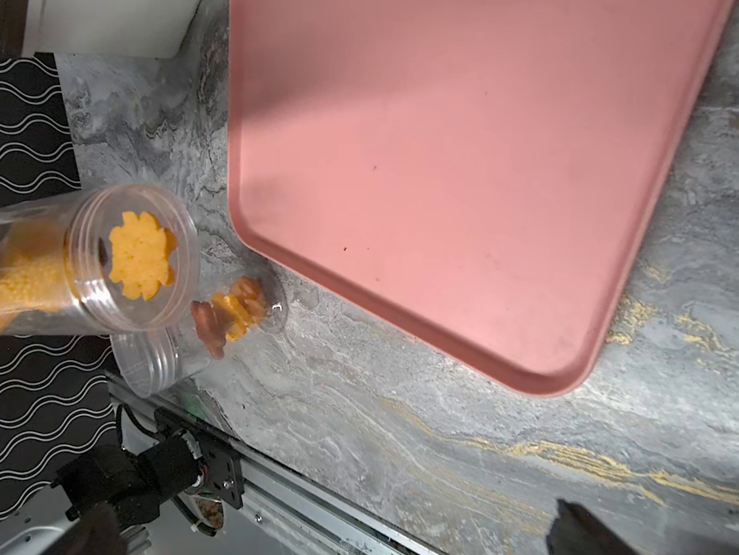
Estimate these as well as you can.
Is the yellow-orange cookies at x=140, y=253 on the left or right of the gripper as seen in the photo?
left
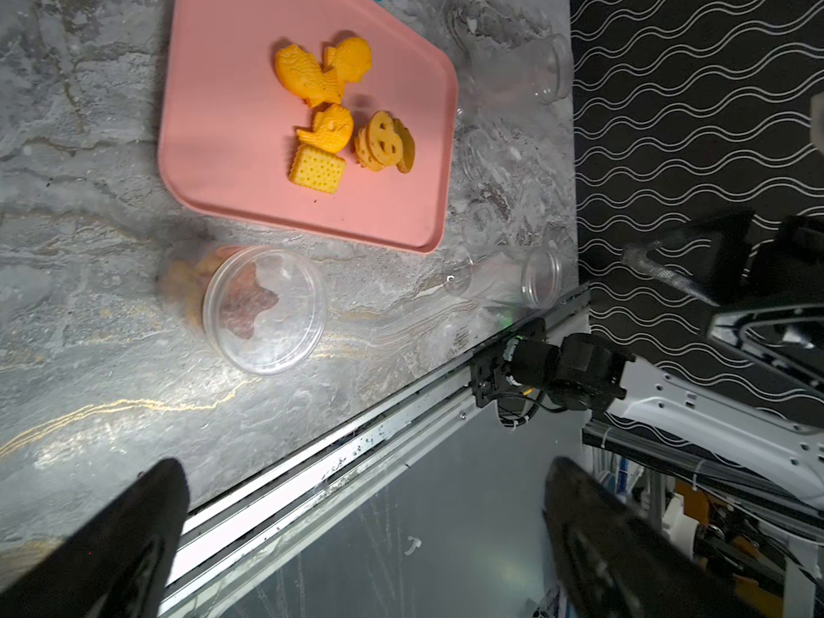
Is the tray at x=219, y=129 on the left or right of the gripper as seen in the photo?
left
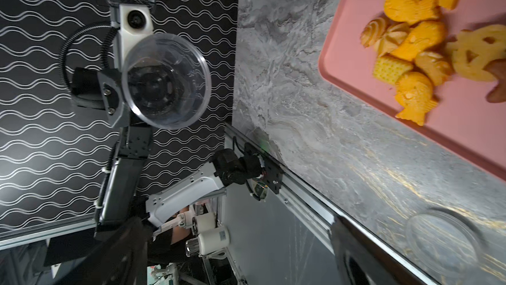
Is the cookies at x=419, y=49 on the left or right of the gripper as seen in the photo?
right
